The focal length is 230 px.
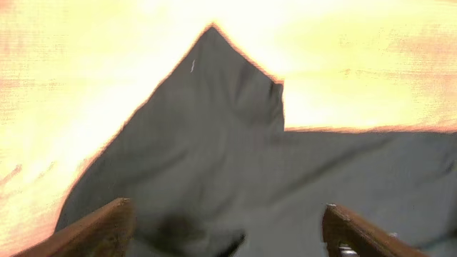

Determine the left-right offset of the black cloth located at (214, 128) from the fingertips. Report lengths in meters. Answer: left 0.018
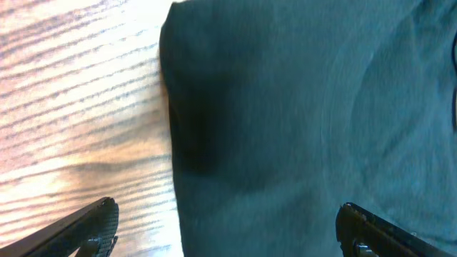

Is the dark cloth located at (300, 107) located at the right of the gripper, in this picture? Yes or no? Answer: Yes.
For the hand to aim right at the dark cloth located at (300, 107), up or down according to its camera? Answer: up
